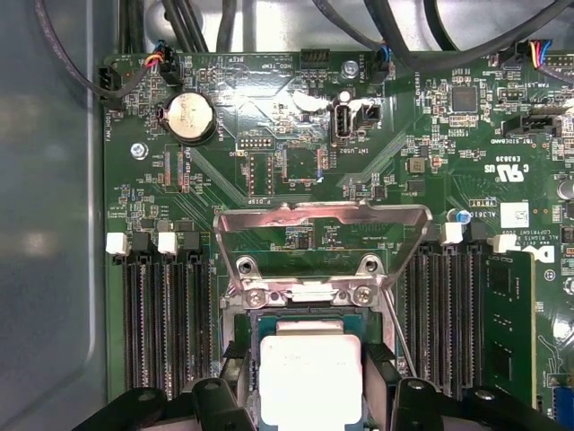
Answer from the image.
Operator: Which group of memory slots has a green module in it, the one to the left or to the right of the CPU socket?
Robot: the one to the right
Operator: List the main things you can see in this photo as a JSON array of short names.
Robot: ["green circuit board", "coin battery", "CPU socket", "open metal socket frame", "memory slots", "memory module", "cables", "gripper fingers"]
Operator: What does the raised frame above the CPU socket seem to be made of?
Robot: shiny metal
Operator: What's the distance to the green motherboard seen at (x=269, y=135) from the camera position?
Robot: 16.0 cm.
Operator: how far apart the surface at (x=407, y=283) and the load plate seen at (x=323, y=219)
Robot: 4.8 cm.
